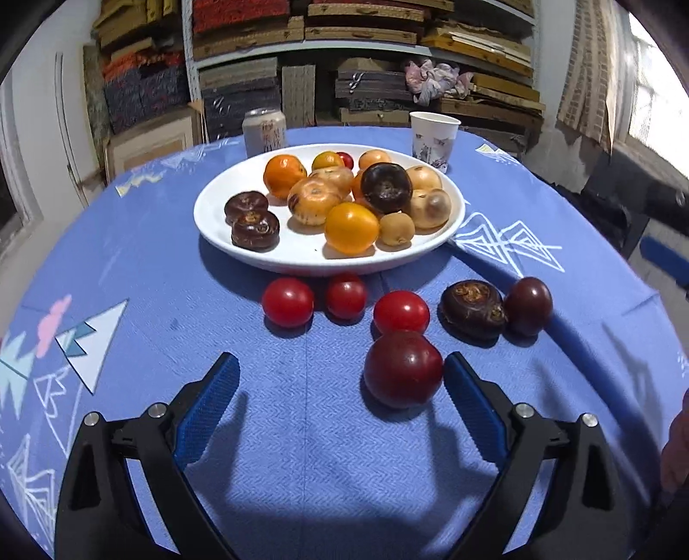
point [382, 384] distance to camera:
117 millimeters
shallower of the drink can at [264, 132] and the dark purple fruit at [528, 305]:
the dark purple fruit
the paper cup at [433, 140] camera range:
305 millimeters
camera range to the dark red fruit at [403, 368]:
114 millimeters
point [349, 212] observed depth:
178 millimeters
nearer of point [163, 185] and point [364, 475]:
point [364, 475]
